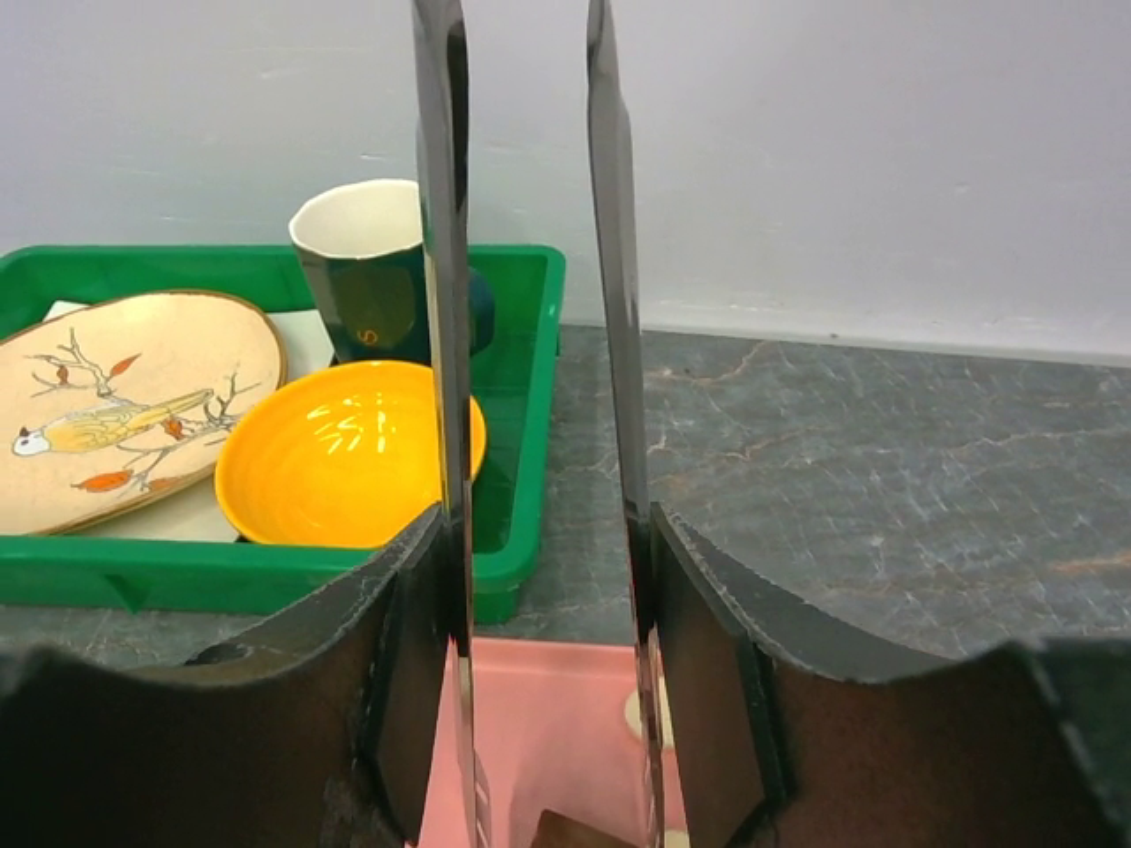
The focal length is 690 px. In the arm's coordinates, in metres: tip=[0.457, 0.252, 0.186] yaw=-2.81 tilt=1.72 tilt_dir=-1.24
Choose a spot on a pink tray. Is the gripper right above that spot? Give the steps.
Pink tray: pixel (550, 725)
Spot straight below the gripper: (571, 809)
Gap right in the image ≈ -0.008 m
Gap up in the image ≈ 0.032 m
Image right, in the arm's axes = (cos(yaw), sin(yaw)) = (cos(-2.81), sin(-2.81)) = (-0.946, -0.326)
Image up, in the arm's axes = (-sin(yaw), cos(yaw)) = (0.326, -0.946)
Move = gap right * image right + gap up * image up = -0.008 * (-0.946, -0.326) + 0.032 * (0.326, -0.946) = (0.018, -0.028) m
Goal = tip + move = (0.457, 0.252) + (0.018, -0.028) = (0.475, 0.224) m
Distance to move = sqrt(0.018^2 + (-0.028)^2) = 0.033 m
Lined up (within 0.02 m)? 0.033 >= 0.02, so no
